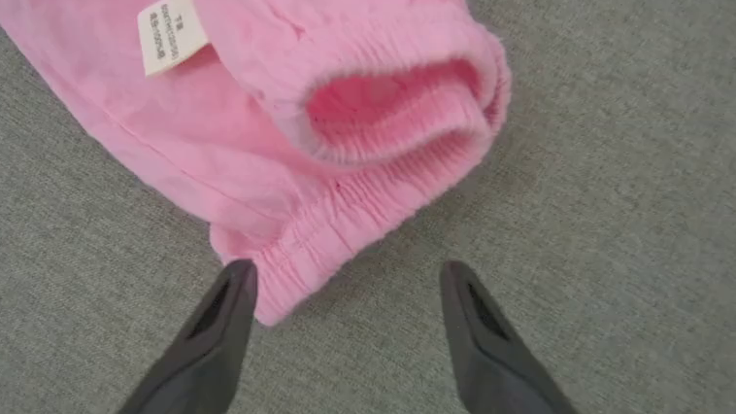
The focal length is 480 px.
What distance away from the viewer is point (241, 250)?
146 mm

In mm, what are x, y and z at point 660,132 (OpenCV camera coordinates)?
(104, -26, 173)

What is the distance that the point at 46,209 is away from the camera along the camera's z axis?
0.17 meters

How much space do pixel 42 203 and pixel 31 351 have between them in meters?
0.05

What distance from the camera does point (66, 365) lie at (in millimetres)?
166

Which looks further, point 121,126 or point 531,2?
point 531,2

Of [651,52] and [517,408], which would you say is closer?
[517,408]

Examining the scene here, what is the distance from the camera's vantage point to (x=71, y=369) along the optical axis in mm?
166

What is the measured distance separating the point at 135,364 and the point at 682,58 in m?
0.23

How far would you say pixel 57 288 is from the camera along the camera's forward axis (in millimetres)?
165

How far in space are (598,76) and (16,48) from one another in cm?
21.2

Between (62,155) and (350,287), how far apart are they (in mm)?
113

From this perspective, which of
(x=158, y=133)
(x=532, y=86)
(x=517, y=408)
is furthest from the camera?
(x=532, y=86)

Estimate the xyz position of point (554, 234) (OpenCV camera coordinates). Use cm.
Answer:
(6.4, 1.0, 16.7)

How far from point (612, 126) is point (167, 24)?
0.506 ft

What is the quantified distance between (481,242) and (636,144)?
0.07 metres

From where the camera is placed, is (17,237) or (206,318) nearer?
(206,318)

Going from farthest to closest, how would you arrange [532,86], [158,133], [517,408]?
[532,86] → [158,133] → [517,408]

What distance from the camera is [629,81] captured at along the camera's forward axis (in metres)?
0.17

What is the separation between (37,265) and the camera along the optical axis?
0.17 meters

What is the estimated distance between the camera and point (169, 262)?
0.16m

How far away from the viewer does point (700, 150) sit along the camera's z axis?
173mm

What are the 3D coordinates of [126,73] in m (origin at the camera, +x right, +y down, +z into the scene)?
(-0.079, -0.044, 0.153)
